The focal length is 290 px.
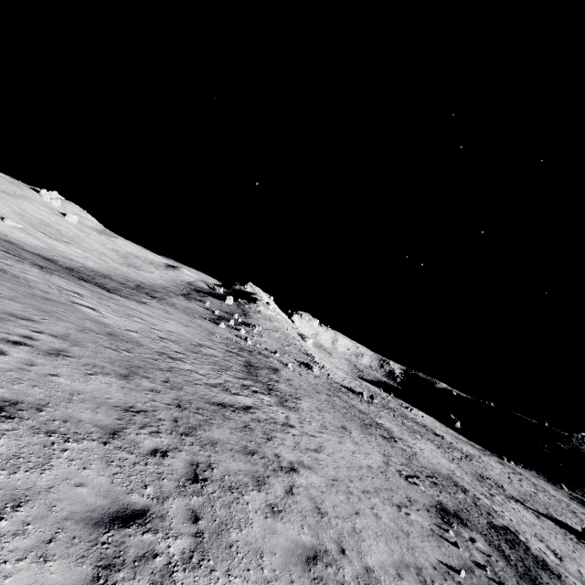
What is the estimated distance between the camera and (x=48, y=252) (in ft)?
137

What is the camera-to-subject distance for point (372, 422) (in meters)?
33.8

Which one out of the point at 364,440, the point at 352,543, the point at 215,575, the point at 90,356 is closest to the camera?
the point at 215,575

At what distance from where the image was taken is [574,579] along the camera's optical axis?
15047mm

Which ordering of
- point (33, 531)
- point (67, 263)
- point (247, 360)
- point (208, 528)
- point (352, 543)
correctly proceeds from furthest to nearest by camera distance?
point (67, 263) → point (247, 360) → point (352, 543) → point (208, 528) → point (33, 531)

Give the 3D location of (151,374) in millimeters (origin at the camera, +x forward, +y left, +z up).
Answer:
(12273, 5926, -3433)

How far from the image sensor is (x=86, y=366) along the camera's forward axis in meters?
9.38

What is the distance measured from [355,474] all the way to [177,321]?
28.6 m

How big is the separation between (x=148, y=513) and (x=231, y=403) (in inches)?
373

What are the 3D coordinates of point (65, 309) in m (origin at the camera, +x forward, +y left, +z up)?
(14.34, 11.14, -0.83)

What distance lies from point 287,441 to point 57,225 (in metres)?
82.4

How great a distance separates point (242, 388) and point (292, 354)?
49.4 meters

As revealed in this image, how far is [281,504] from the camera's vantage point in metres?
7.91

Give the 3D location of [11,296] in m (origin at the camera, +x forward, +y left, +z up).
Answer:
(11.79, 11.33, -0.17)

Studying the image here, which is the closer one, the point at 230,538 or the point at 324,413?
the point at 230,538

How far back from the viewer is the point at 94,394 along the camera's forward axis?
26.3ft

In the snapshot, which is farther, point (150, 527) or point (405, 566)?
point (405, 566)

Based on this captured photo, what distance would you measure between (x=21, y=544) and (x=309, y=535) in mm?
5990

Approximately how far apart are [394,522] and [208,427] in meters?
7.71

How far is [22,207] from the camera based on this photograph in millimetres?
61875

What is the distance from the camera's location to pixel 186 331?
1223 inches

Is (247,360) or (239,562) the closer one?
(239,562)

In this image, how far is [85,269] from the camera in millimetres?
44562
